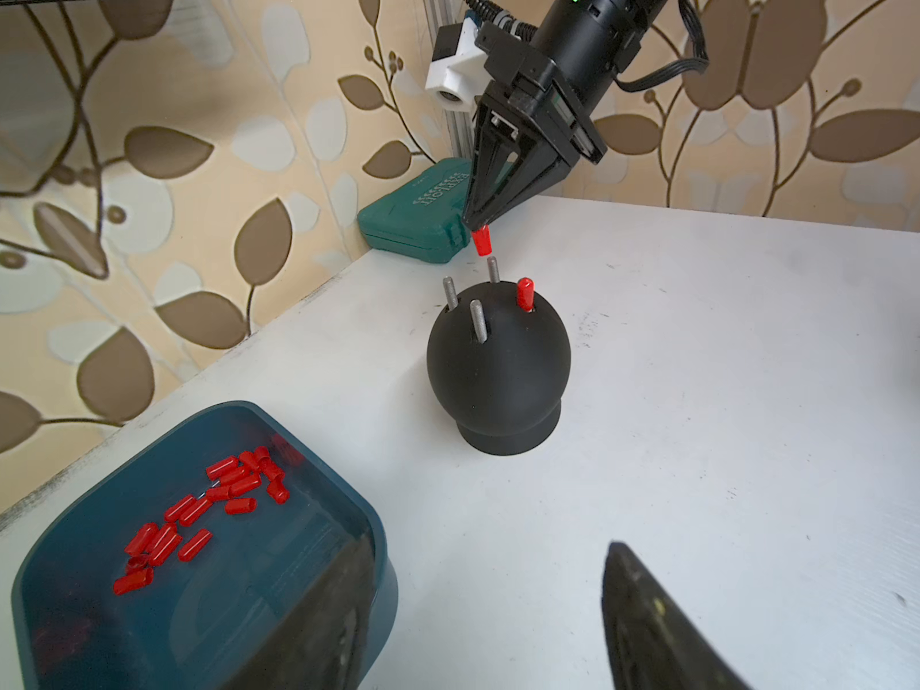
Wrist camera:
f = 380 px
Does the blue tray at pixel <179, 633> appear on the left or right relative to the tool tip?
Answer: left
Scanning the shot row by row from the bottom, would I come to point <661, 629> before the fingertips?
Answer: yes
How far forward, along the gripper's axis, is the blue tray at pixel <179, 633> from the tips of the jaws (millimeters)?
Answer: roughly 90 millimeters
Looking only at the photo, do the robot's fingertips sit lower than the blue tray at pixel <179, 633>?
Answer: no
